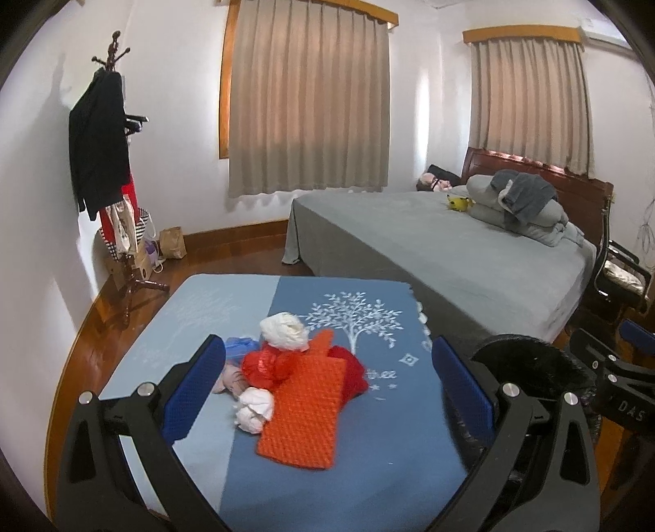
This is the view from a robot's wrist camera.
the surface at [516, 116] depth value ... 1.68 m
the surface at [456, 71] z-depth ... 2.17 m
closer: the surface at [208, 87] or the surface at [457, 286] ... The surface at [457, 286]
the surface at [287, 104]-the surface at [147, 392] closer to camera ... The surface at [147, 392]
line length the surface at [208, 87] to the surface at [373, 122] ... 1.64 m
